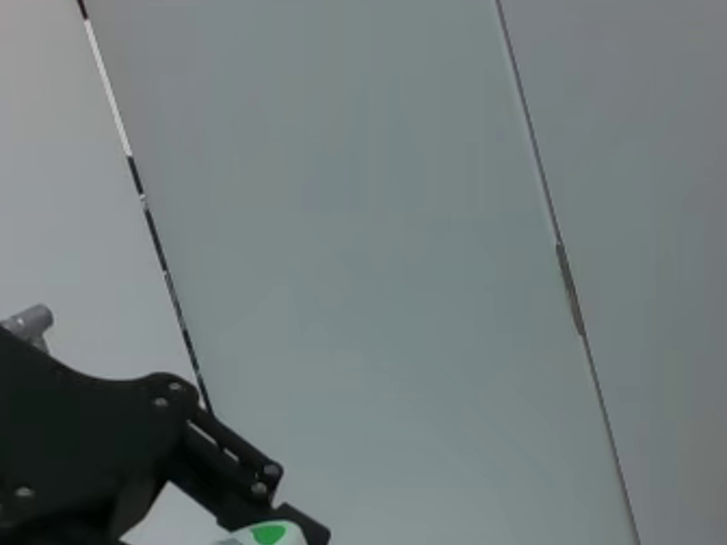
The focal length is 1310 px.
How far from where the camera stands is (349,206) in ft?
2.527

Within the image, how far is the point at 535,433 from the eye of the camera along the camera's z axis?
693 mm

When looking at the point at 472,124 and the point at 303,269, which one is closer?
the point at 472,124

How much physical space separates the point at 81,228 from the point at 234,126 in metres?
0.163

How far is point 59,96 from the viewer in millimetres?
937

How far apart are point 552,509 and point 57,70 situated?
47.8 cm

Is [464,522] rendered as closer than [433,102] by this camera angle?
No

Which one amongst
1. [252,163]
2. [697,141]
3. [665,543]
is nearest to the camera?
[697,141]

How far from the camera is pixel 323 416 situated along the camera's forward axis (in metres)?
0.862

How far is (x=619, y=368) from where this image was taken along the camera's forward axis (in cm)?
62.7

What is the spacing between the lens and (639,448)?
0.631 metres

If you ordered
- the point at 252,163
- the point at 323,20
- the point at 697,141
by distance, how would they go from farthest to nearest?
the point at 252,163 → the point at 323,20 → the point at 697,141

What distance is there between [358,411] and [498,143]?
0.797ft

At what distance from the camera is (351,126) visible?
2.448 feet

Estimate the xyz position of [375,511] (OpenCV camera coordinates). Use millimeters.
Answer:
(8, 155, 844)

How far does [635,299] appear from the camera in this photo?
605 mm

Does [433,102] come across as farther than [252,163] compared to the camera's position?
No

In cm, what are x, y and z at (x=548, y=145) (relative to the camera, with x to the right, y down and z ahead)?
(8.8, -6.0, 62.3)

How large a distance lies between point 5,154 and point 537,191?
1.406 feet

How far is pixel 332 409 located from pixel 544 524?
0.629 feet

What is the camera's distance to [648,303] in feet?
1.968

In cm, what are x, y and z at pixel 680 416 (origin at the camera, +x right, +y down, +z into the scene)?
(14.8, 6.7, 60.3)

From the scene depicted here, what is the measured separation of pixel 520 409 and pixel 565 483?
1.81 inches
